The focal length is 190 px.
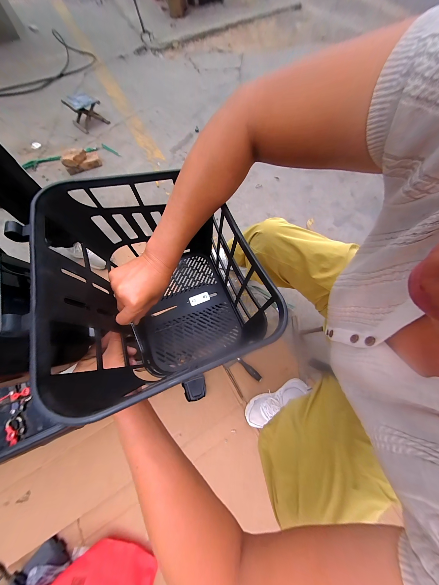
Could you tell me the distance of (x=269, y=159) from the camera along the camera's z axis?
244mm

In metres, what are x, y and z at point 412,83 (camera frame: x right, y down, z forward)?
(0.132, -0.143, 0.127)

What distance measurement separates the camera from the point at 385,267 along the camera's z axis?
0.685 feet

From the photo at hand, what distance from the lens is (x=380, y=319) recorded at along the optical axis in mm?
222

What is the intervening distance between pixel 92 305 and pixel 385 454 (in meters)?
0.37

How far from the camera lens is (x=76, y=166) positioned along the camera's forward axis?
4.062 ft

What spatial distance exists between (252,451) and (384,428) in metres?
0.64

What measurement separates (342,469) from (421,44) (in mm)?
487

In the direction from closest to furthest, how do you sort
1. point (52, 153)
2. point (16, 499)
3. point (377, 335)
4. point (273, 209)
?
point (377, 335) → point (16, 499) → point (273, 209) → point (52, 153)

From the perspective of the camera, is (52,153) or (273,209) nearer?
(273,209)

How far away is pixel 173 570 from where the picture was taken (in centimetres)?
17.8

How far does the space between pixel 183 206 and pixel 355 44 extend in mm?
222

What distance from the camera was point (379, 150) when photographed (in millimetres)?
166

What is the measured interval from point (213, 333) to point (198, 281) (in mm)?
127

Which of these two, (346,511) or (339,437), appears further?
(339,437)

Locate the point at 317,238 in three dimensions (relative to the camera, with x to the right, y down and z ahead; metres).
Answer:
(0.251, -0.139, 0.475)

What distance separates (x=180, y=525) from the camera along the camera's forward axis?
0.20 m

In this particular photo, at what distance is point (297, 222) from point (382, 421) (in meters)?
1.14

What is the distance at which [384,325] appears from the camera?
0.709ft

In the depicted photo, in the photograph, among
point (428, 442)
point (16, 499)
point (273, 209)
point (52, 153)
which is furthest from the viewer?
point (52, 153)

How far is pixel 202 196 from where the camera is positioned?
0.26 m

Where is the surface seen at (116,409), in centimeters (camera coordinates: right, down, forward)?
(-8.4, 9.6, 15.2)
